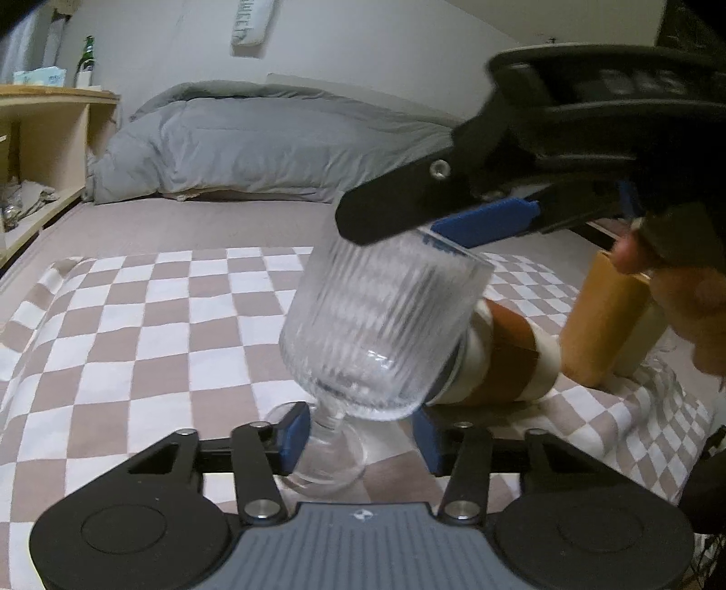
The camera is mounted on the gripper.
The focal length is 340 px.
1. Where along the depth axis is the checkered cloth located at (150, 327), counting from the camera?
22.8 centimeters, roughly.
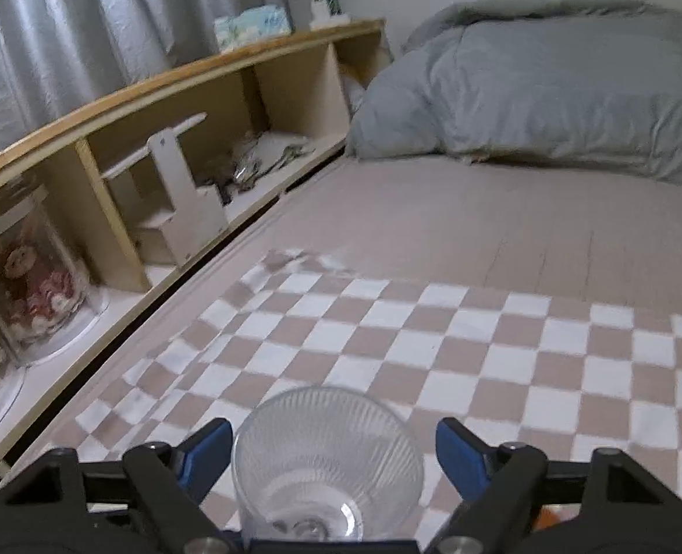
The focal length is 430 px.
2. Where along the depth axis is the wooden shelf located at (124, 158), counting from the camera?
56.6 centimeters, roughly.
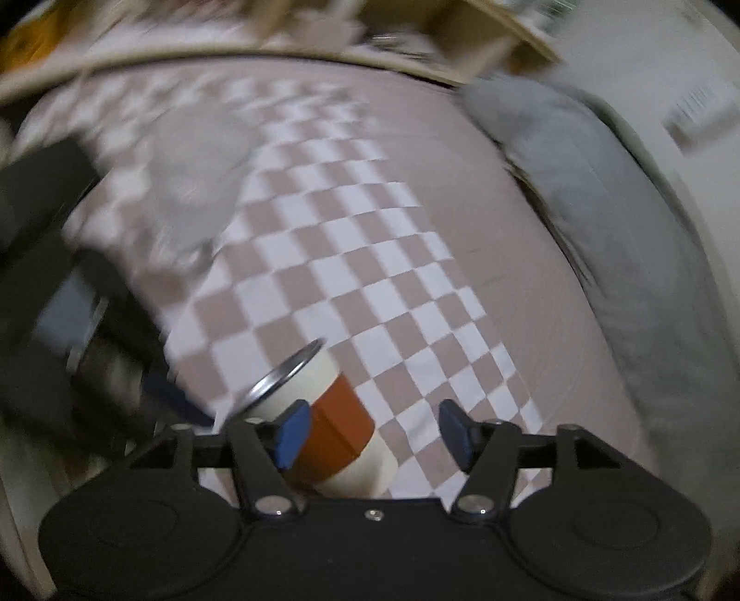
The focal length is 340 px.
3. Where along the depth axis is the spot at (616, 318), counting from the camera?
75.4 centimeters, roughly.
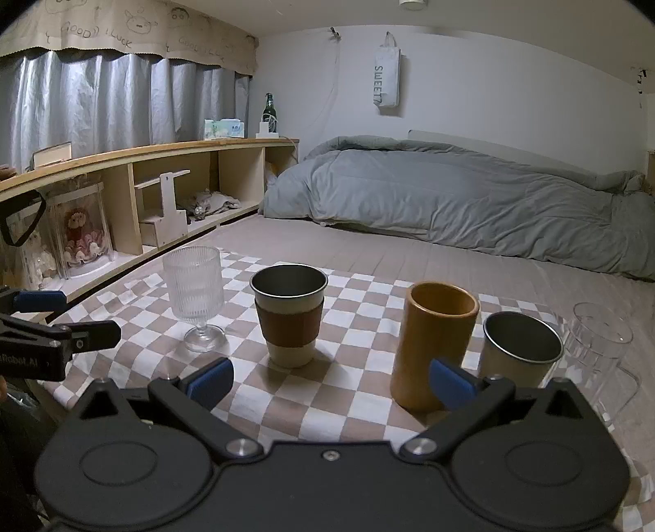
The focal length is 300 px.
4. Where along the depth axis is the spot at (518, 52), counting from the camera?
95.2 centimeters, roughly.
